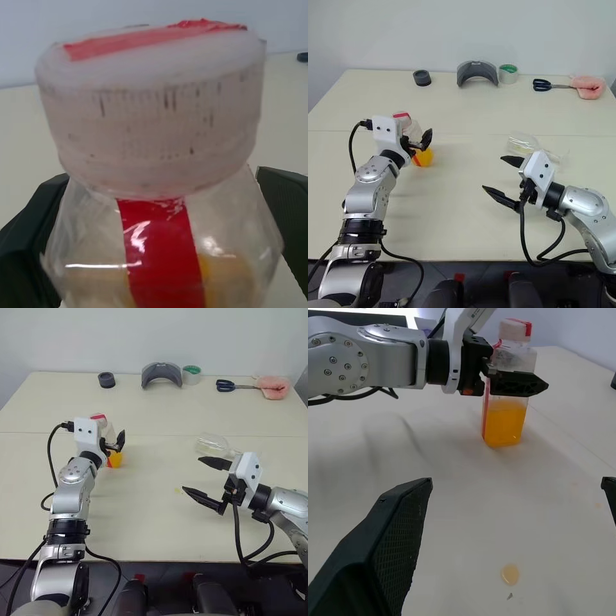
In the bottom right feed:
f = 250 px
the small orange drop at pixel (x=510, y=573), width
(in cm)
1.6 centimeters

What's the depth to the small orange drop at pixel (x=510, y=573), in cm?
21.7 centimeters

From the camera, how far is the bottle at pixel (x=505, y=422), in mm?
345 millimeters

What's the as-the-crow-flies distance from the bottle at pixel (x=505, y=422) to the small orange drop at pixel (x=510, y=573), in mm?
197 millimeters

